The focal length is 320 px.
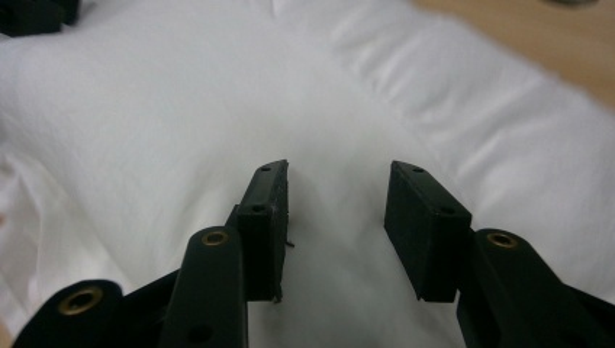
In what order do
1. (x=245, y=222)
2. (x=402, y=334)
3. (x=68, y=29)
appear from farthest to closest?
(x=68, y=29)
(x=402, y=334)
(x=245, y=222)

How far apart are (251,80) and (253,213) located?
0.17 m

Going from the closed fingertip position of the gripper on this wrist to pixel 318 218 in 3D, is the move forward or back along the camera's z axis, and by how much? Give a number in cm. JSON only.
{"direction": "forward", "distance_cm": 4.9}

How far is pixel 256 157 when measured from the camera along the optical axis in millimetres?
186

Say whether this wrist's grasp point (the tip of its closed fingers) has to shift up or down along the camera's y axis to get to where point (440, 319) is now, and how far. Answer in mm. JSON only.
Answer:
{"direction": "down", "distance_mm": 48}

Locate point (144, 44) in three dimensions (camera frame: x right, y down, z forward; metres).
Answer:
(-0.134, -0.106, 0.257)

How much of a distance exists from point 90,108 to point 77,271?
11.6 cm

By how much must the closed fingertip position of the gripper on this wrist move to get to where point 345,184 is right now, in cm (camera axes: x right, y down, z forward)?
(1.2, 0.0, 5.8)

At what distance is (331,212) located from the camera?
16.2 centimetres

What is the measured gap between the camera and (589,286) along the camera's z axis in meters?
0.14

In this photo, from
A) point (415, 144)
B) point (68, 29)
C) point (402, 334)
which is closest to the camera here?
point (402, 334)

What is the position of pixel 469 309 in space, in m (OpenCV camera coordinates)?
(0.036, 0.030, 0.069)

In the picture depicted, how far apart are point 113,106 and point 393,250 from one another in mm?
204

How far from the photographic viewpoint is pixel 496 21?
24.4 centimetres

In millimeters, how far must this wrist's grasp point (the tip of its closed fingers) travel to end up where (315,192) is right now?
58

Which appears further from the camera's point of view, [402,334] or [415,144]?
[415,144]

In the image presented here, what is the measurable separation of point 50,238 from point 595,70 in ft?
1.14

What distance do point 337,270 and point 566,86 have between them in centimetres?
19.2

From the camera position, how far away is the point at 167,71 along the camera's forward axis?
0.770ft

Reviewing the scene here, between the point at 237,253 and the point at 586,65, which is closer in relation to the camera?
the point at 237,253

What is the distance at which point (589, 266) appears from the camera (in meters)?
0.14

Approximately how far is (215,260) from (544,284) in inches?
2.37

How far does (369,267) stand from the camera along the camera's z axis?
145mm

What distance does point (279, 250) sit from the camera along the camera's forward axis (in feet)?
0.28

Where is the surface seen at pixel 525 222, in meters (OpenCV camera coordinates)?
(0.107, 0.024, 0.153)

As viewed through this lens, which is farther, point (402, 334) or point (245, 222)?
point (402, 334)

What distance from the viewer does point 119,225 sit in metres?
0.17
